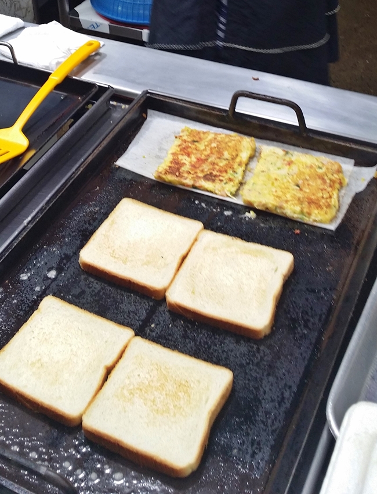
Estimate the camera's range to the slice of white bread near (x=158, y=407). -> 63.9 centimetres.
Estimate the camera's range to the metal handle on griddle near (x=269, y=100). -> 80.8 centimetres.
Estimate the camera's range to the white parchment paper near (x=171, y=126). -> 88.8 centimetres.
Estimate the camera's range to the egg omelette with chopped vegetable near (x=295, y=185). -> 81.0 centimetres.
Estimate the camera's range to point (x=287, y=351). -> 67.6 centimetres.
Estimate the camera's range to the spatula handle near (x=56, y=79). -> 86.6 centimetres.
